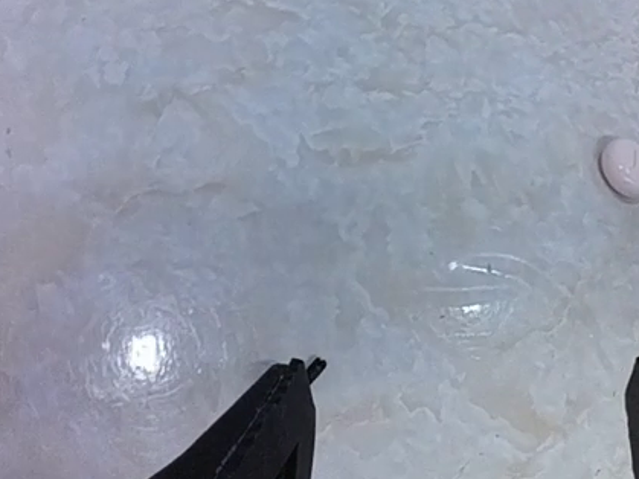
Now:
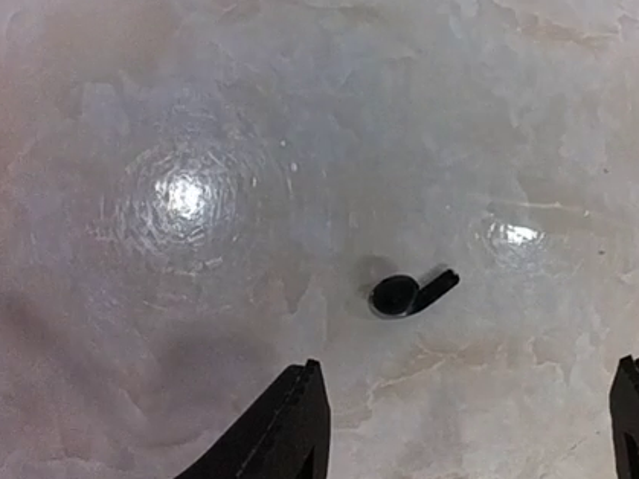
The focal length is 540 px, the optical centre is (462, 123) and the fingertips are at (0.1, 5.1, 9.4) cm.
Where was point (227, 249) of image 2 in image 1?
[160, 378]
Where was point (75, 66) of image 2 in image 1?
[26, 274]
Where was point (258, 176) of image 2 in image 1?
[168, 323]
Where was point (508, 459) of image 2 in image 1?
out of view
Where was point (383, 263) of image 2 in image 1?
[268, 363]
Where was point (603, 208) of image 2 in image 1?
[435, 282]
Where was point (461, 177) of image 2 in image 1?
[311, 289]
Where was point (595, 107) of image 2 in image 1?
[412, 205]
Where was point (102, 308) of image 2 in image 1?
[89, 435]
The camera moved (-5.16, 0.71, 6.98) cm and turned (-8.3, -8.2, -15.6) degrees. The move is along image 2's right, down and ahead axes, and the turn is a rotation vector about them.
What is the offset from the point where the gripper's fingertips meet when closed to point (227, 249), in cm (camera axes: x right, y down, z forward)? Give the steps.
Same point in image 1: (160, 378)
Lens distortion: too large to triangulate
Estimated depth ≈ 15.4 cm
Right of the camera ≈ -7.3 cm
Down from the camera ≈ 3.9 cm
From the fingertips = (right, down, depth) − fingertips = (-7.3, 3.9, 15.4) − (0.1, 5.1, 9.4) = (-7.4, -1.2, 6.0) cm
Between the fingers? no
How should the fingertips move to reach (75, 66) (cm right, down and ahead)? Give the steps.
Same point in image 1: (26, 274)
Lens distortion: too large to triangulate
Estimated depth ≈ 14.5 cm
Right of the camera ≈ -12.7 cm
Down from the camera ≈ -1.9 cm
From the fingertips = (right, down, depth) − fingertips = (-12.7, -1.9, 14.5) − (0.1, 5.1, 9.4) = (-12.8, -7.0, 5.1) cm
Between the fingers? no
